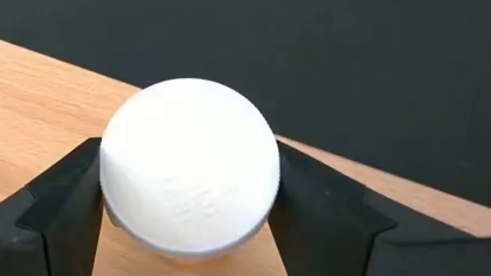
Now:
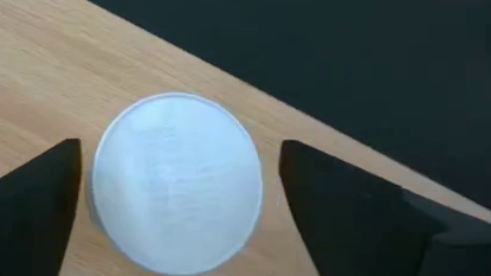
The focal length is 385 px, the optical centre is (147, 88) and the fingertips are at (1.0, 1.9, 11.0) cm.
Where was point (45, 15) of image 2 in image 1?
[81, 103]
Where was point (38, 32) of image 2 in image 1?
[77, 121]
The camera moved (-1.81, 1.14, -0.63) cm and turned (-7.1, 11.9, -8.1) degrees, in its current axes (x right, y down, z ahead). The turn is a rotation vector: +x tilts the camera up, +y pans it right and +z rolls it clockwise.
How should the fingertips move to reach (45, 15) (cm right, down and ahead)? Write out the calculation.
In image 1: (81, 103)
Lens distortion: small
With the camera's turn undone = (81, 103) rotated by (7.1, -11.9, 8.1) degrees = (-4, 39)
Parallax in x = -4 - 45 = -49 px
Pixels from centre = -4 - 147 = -151 px
Depth = (focal length · move right - pixels from centre · move ahead) / parallax = (385 · (-1.81) - (-151) · (-0.63)) / (-49) = (-696.85 - 95.13) / (-49) = -791.98 / (-49) = 16.2 cm
Right of the camera = (x - centre x) · depth / focal length = (45 - 147) · 16.2 / 385 = -4.3 cm
Down from the camera = (y - centre y) · depth / focal length = (15 - 88) · 16.2 / 385 = -3.1 cm
From the fingertips = (right, down, depth) - fingertips = (-4.3, -3.1, 16.2) - (1.0, 1.9, 11.0) = (-5.3, -5.0, 5.2) cm
Between the fingers? no
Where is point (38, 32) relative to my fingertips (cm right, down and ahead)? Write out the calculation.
In image 1: (77, 121)
Lens distortion: small
With the camera's turn undone = (77, 121) rotated by (7.1, -11.9, 8.1) degrees = (-11, 57)
Parallax in x = -11 - 38 = -49 px
Pixels from centre = -11 - 147 = -158 px
Depth = (focal length · move right - pixels from centre · move ahead) / parallax = (385 · (-1.81) - (-158) · (-0.63)) / (-49) = (-696.85 - 99.54) / (-49) = -796.39 / (-49) = 16.3 cm
Right of the camera = (x - centre x) · depth / focal length = (38 - 147) · 16.3 / 385 = -4.6 cm
Down from the camera = (y - centre y) · depth / focal length = (32 - 88) · 16.3 / 385 = -2.4 cm
From the fingertips = (right, down, depth) - fingertips = (-4.6, -2.4, 16.3) - (1.0, 1.9, 11.0) = (-5.6, -4.3, 5.3) cm
Between the fingers? no
